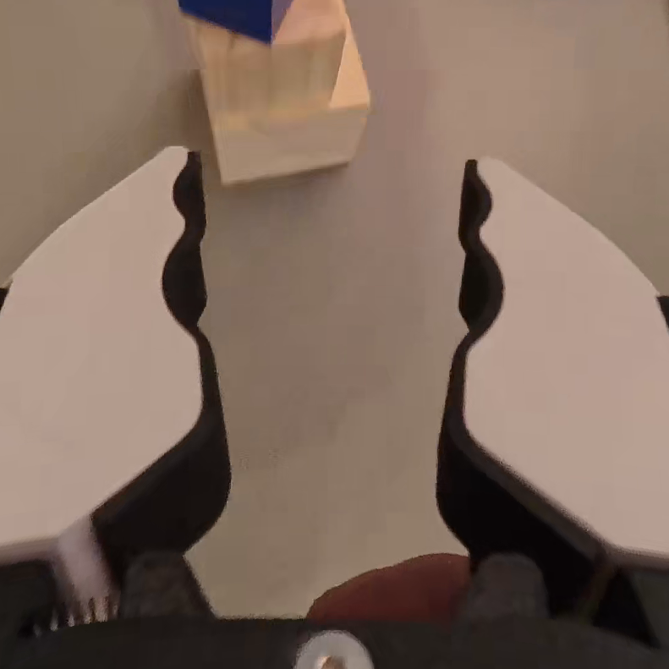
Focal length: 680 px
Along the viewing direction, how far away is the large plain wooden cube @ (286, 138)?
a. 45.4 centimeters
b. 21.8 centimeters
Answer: b
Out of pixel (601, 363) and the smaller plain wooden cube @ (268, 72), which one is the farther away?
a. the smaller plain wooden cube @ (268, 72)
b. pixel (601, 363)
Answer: a
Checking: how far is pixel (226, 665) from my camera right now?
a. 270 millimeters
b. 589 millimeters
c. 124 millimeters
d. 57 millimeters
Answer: d
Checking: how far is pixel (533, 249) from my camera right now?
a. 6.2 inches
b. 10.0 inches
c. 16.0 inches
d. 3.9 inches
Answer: d
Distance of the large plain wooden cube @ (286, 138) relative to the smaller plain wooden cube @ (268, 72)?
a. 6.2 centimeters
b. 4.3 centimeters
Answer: b
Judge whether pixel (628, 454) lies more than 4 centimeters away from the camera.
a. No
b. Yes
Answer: b
